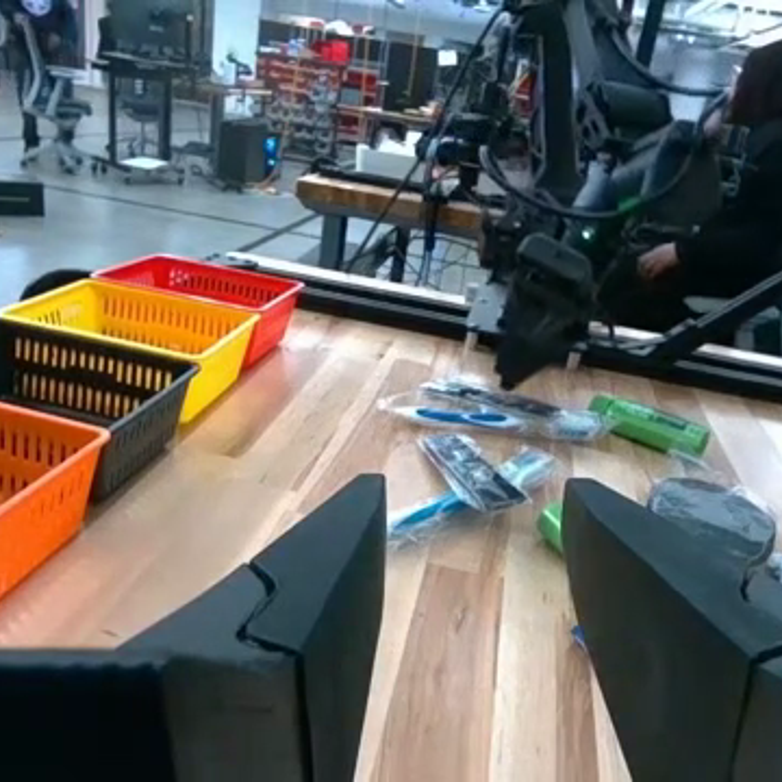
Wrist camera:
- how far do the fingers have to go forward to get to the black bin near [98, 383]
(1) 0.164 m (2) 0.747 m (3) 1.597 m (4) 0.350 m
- 4
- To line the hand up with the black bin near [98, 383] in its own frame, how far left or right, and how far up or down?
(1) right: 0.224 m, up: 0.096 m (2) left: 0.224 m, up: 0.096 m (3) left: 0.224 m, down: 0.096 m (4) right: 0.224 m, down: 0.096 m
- 3
